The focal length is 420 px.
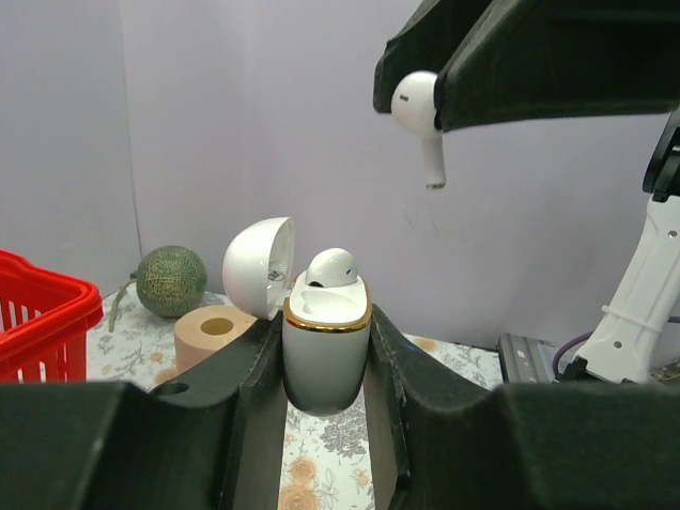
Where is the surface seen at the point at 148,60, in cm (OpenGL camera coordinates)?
(-33.9, 34.3, -72.9)

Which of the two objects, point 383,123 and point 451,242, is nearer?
point 383,123

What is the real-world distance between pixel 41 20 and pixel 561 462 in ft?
2.574

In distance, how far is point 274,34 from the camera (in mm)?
665

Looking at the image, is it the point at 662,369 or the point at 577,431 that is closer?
the point at 577,431

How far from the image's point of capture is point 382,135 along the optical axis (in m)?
0.684

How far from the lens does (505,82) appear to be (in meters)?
0.100

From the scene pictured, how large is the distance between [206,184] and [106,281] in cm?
27.3

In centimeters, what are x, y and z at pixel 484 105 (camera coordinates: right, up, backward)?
(3.4, 3.5, -9.9)

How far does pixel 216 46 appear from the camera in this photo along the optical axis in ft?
2.272

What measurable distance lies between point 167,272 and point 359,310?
62.0 centimetres

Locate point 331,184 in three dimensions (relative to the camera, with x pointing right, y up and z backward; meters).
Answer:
(-0.014, 0.122, -0.732)

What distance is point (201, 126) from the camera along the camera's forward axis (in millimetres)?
750

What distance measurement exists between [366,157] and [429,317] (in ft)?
1.024

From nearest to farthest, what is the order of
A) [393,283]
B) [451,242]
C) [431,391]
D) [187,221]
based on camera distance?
[431,391], [451,242], [393,283], [187,221]

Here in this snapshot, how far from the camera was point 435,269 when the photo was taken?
0.746 meters

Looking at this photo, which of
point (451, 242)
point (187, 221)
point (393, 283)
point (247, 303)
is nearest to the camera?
point (247, 303)

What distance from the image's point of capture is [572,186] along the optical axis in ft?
2.133

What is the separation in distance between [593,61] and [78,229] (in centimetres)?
79.5

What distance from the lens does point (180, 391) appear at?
0.070m

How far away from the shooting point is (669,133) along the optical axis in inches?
16.51

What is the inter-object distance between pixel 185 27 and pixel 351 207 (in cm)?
41.0

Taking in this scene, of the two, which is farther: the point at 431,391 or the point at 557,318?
the point at 557,318
